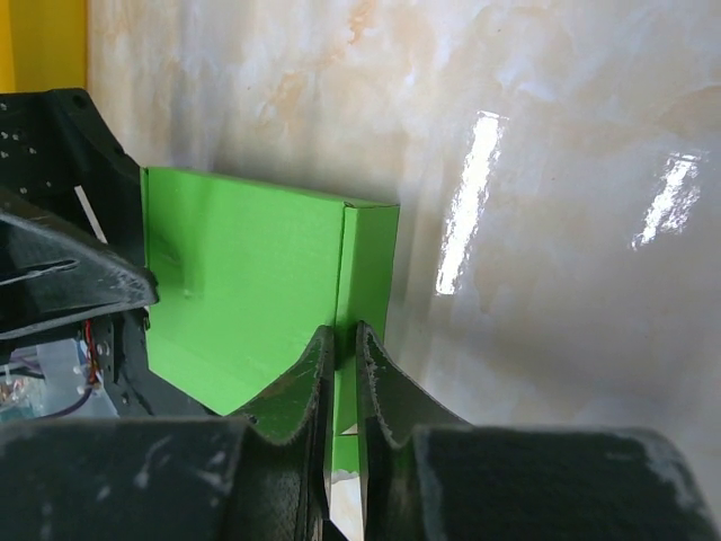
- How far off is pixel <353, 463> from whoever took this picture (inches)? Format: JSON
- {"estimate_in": 6.4}
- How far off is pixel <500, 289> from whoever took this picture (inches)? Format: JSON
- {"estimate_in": 5.1}
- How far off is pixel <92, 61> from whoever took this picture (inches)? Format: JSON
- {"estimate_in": 13.9}
